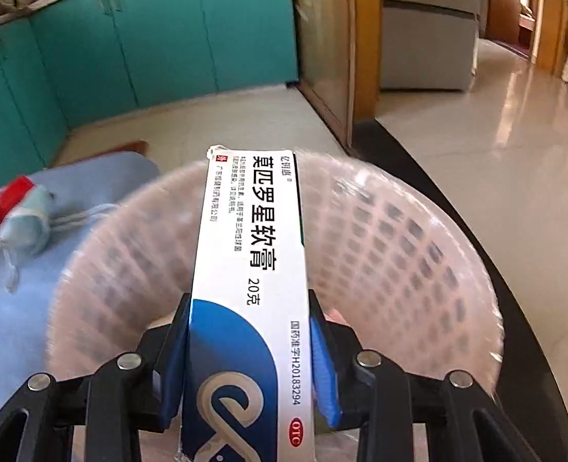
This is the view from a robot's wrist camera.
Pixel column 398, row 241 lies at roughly 0.249 metres from the camera.
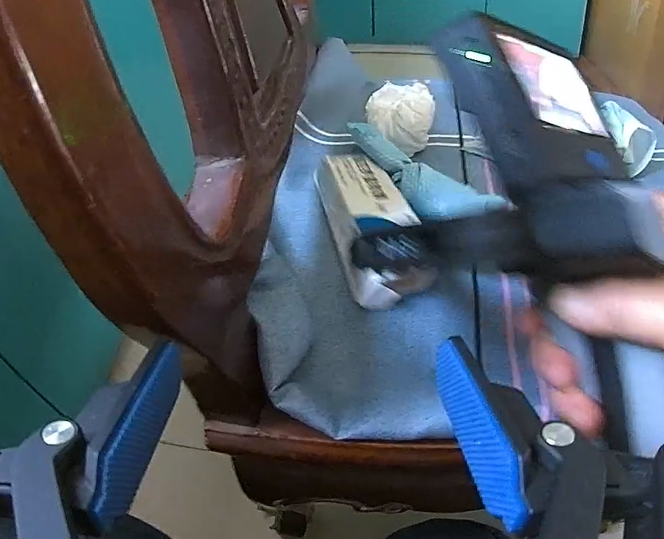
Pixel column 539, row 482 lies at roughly 0.071 metres from the camera.
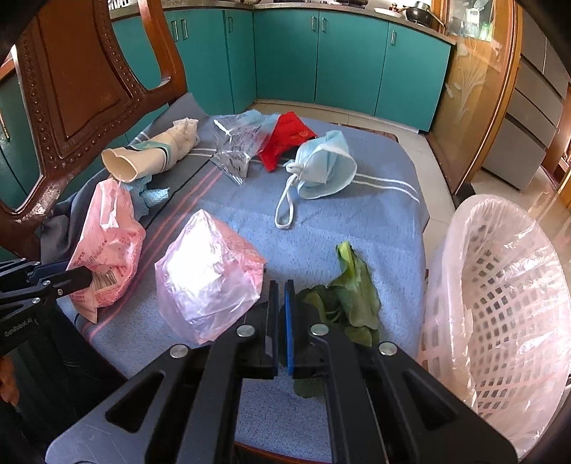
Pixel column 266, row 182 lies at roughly 0.232 metres from the camera.
